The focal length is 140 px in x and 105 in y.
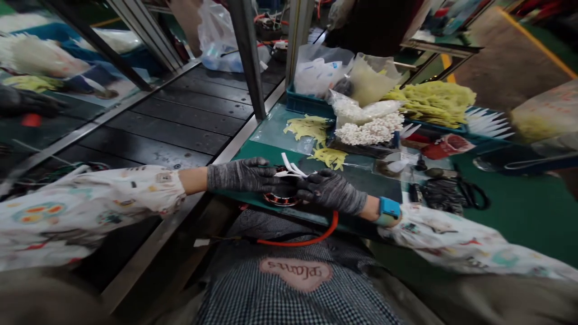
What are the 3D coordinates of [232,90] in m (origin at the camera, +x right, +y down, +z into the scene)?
(-0.220, -0.391, 0.574)

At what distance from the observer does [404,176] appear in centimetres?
43.0

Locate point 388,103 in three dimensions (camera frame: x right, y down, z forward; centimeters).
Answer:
(24.1, -18.8, 33.4)

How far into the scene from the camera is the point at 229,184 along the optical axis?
253 millimetres

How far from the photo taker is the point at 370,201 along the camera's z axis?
0.846 ft

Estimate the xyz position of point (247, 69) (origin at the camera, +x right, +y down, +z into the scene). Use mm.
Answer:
(-90, -282, 321)

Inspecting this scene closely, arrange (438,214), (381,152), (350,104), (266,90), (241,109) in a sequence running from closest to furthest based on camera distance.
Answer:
(438,214) < (350,104) < (381,152) < (241,109) < (266,90)

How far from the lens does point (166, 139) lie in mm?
444

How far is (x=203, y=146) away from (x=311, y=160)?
0.337m

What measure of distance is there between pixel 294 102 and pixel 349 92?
0.175 meters

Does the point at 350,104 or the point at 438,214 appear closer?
the point at 438,214

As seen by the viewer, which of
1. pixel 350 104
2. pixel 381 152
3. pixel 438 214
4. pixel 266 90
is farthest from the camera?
pixel 266 90

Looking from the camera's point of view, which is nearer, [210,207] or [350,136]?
[350,136]

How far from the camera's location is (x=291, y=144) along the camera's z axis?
45.3 cm

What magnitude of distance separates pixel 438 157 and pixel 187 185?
69.3 centimetres

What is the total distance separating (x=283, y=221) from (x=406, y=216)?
1.045 ft

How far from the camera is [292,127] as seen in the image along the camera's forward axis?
0.488 m

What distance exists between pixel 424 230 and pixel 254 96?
518 millimetres

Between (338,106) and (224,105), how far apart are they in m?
0.422

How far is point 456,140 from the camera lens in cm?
44.0

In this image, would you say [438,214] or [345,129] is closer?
[438,214]

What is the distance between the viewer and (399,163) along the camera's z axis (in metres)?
0.405

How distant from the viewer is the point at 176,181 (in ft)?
0.727
